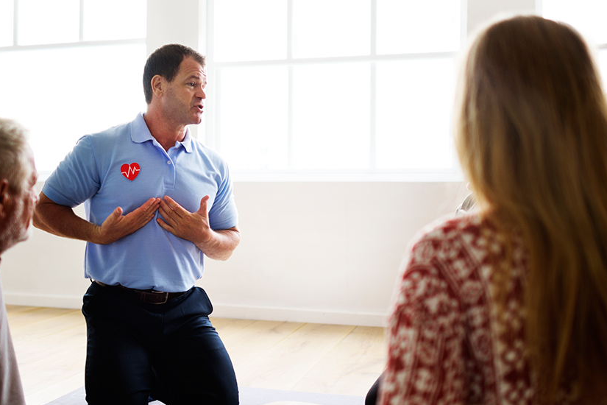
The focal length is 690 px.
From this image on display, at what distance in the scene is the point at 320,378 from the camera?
128 inches

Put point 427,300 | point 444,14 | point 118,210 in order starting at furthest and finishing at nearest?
1. point 444,14
2. point 118,210
3. point 427,300

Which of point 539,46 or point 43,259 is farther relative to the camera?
point 43,259

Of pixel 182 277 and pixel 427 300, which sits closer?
pixel 427 300

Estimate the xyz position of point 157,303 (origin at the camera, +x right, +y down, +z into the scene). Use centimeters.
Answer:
(-55, 37, 253)

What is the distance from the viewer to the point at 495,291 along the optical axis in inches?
35.0

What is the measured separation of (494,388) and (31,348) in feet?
11.0

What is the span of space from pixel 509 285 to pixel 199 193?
199cm

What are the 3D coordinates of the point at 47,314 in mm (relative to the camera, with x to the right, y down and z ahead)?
(-1827, 801, 4774)

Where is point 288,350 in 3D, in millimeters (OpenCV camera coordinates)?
(-85, 820, 3804)

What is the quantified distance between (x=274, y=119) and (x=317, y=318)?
1.42 m

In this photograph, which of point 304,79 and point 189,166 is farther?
point 304,79

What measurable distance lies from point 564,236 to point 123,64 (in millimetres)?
4684

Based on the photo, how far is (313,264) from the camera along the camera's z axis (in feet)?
15.3

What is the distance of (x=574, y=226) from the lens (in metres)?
0.91

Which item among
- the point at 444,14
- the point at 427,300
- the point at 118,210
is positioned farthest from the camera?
the point at 444,14

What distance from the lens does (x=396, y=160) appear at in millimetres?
4713

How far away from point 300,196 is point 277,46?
1.08 metres

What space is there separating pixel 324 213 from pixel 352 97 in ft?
2.71

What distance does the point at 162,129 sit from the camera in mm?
2723

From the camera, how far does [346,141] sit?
477cm

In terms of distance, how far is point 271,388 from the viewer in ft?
10.1

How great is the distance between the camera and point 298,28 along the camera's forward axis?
15.9 ft
